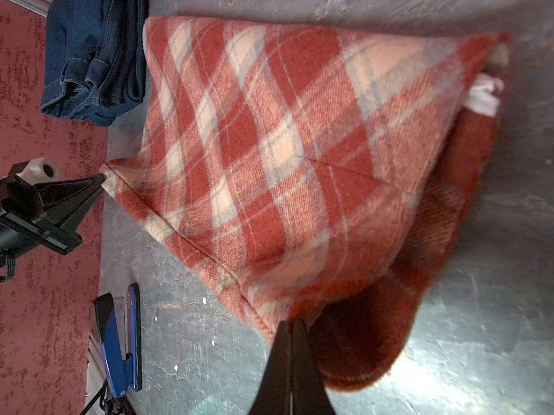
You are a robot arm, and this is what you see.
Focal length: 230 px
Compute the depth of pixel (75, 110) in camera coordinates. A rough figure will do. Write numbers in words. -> Four hundred forty-nine millimetres
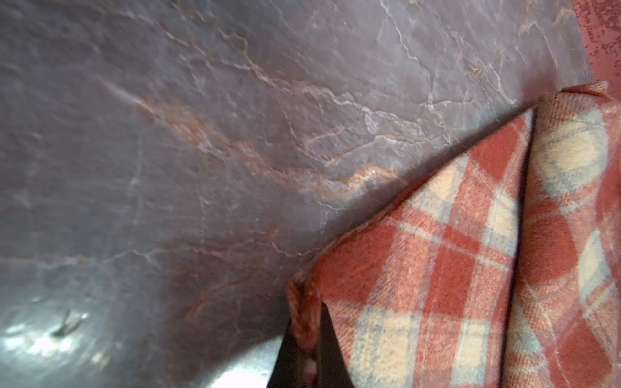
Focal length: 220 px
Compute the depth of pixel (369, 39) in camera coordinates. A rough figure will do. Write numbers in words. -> One hundred eight millimetres
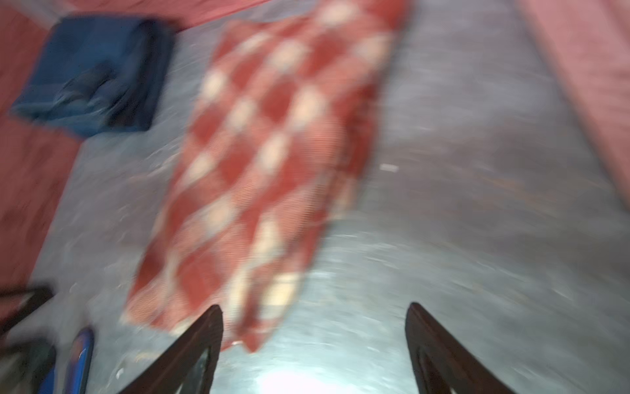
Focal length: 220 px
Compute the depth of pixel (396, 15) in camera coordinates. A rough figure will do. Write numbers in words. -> Two hundred thirty-nine millimetres
